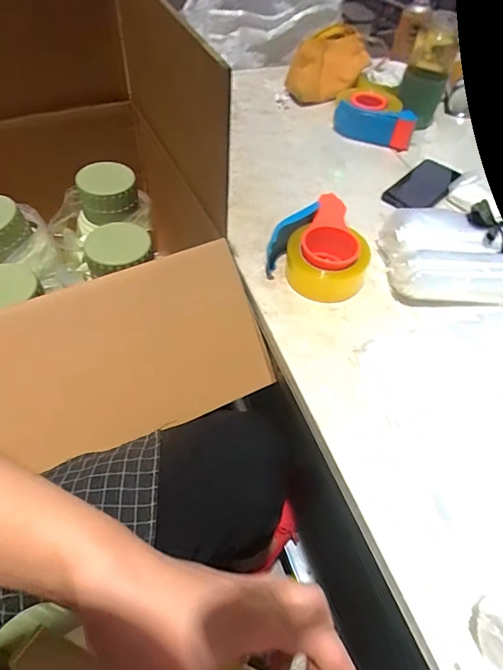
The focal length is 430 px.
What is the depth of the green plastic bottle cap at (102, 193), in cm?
70.3
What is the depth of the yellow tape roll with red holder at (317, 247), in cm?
60.6
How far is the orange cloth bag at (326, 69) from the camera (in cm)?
93.2
